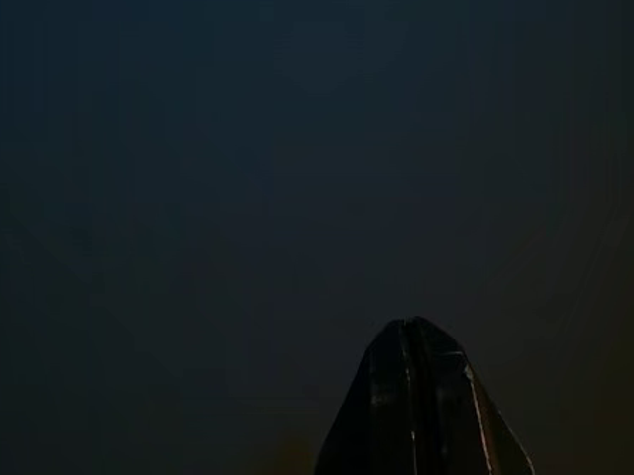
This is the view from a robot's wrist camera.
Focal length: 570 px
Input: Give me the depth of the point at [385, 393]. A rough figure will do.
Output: 8 cm
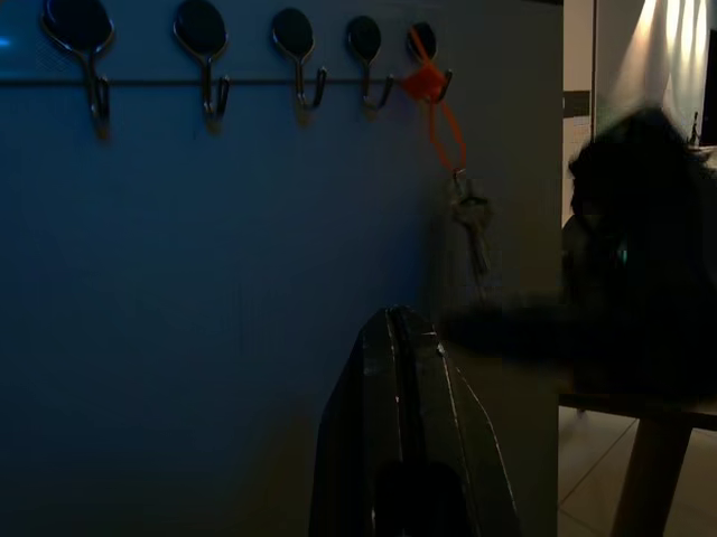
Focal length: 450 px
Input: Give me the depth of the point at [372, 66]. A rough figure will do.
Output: 22 cm
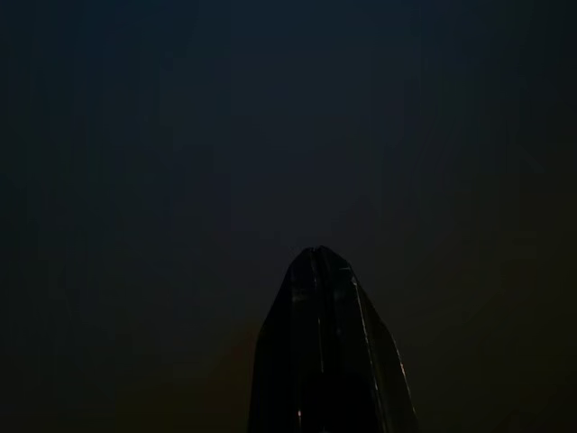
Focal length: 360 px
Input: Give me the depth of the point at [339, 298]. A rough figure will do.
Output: 8 cm
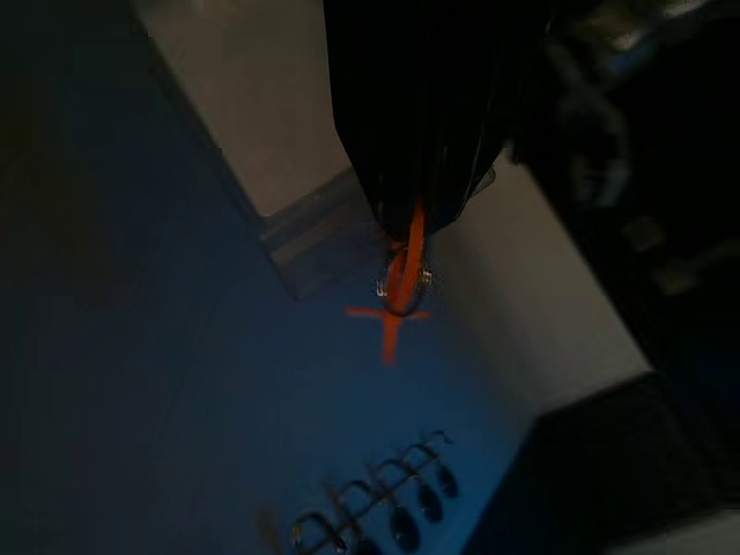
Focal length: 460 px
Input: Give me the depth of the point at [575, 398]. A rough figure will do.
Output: 87 cm
